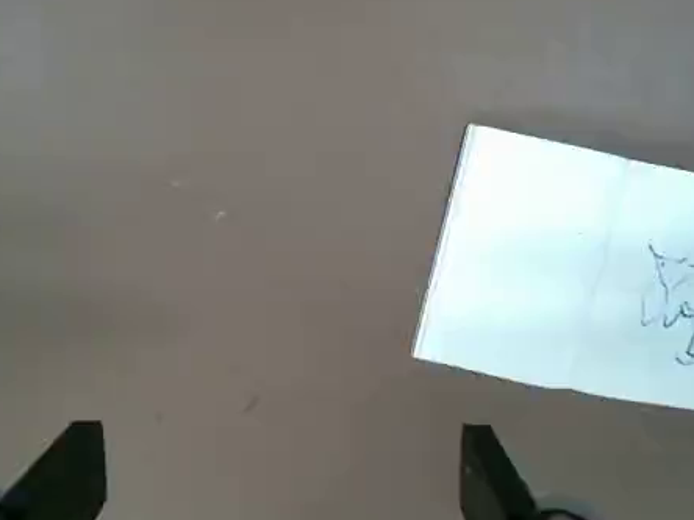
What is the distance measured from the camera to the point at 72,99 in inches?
19.23

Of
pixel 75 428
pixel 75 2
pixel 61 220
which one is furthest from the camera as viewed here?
pixel 61 220

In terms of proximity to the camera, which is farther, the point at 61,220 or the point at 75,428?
the point at 61,220

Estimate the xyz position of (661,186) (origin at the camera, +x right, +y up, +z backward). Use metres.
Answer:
(0.273, 0.064, -0.535)

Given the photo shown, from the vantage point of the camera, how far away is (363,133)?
1.686 ft

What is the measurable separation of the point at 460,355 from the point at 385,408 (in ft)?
0.28

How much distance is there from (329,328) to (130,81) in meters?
0.27

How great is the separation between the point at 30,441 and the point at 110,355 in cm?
11.3

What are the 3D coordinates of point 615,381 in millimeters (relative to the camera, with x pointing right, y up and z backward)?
(245, -111, -571)

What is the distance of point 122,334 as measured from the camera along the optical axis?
53.2 centimetres

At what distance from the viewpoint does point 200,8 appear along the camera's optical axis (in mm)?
482

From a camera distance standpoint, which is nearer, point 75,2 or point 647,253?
point 75,2

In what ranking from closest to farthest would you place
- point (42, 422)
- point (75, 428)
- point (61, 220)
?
point (75, 428) < point (61, 220) < point (42, 422)

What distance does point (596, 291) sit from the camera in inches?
21.72

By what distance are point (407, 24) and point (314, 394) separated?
0.33 m

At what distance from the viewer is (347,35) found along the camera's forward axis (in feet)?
1.63

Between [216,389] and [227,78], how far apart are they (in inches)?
10.79

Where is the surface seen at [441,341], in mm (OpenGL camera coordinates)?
(84, -72, -552)

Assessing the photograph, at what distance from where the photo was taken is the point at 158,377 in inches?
21.34

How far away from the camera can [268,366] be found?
54.8 cm

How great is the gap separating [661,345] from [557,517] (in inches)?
21.03

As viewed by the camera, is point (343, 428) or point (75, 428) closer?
point (75, 428)

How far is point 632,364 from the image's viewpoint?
0.57 m
